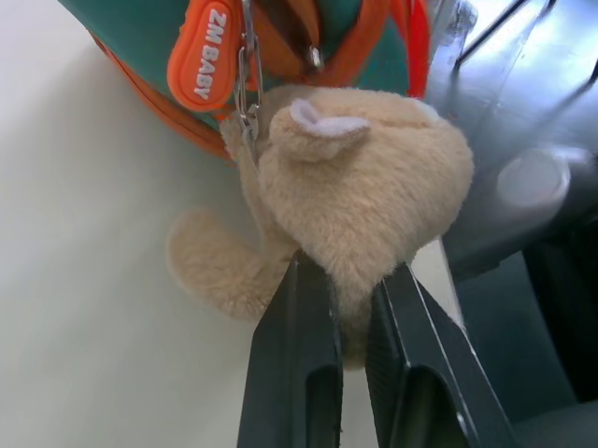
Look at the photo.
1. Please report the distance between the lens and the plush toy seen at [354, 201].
roughly 76mm
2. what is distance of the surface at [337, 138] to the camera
roughly 75mm
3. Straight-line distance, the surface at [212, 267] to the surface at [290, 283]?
roughly 38mm
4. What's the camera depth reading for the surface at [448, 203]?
roughly 84mm
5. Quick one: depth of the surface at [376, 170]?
roughly 78mm
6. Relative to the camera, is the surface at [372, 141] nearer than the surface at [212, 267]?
yes
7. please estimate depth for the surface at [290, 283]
roughly 73mm
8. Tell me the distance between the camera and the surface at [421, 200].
roughly 79mm
